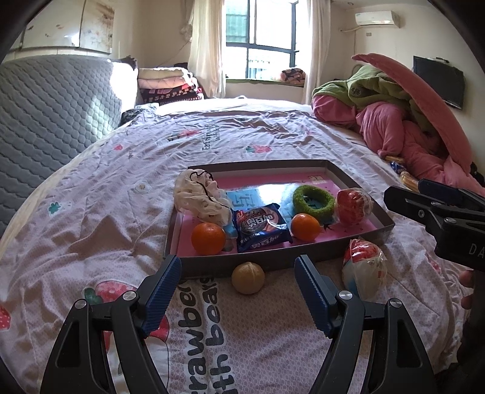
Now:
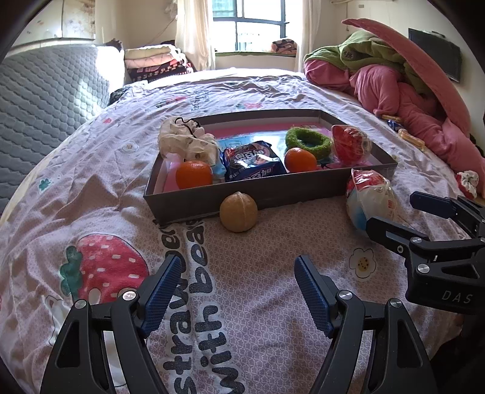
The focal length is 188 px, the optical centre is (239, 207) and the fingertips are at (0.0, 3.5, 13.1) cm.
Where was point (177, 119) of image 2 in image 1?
[192, 173]
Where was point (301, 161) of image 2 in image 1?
[306, 229]
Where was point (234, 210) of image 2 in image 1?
[245, 279]
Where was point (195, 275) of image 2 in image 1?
[211, 331]
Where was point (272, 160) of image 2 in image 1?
[280, 228]
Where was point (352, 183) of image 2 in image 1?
[349, 254]
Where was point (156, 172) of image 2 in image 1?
[172, 228]
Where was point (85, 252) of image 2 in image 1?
[105, 297]
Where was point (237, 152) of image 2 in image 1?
[248, 217]
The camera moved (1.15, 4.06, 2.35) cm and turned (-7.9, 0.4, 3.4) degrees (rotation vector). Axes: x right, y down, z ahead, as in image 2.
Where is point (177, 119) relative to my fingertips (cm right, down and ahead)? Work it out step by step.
Match in image 1: (192, 173)
Lens distortion: too large to triangulate
Depth by eye ≈ 22.1 cm
Right of the camera ≈ -8.3 cm
Down from the camera ≈ -11.9 cm
Offset = (right, down, depth) - fingertips = (-8.3, -11.9, 22.1) - (0.0, 3.5, 13.1) = (-8.3, -15.4, 9.0) cm
Between the fingers? no
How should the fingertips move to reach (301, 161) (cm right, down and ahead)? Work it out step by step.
Match in image 1: (306, 229)
Lens distortion: too large to triangulate
Depth by eye ≈ 19.0 cm
Right of the camera ≈ 6.6 cm
Down from the camera ≈ -5.0 cm
Offset = (right, down, depth) - fingertips = (6.6, -5.0, 19.0) - (0.0, 3.5, 13.1) = (6.6, -8.5, 5.9) cm
Between the fingers? no
